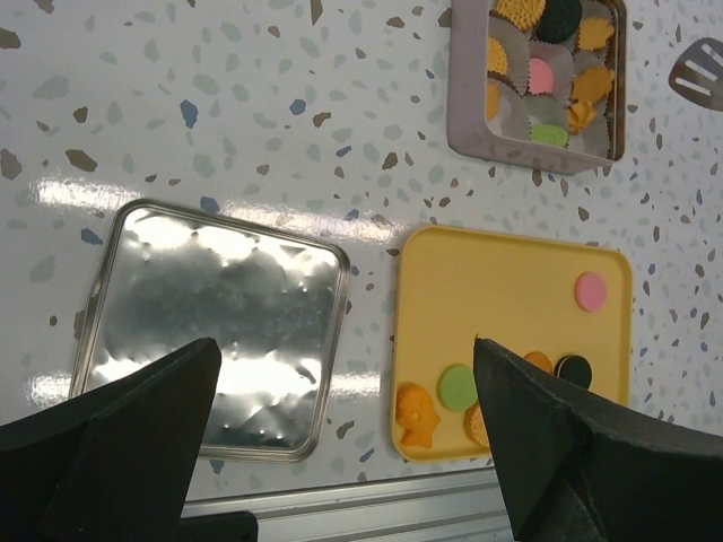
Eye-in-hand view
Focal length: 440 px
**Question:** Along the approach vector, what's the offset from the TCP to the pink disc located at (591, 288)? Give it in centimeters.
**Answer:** about 23.6 cm

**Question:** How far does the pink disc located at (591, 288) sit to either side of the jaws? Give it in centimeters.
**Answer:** right 26.2 cm

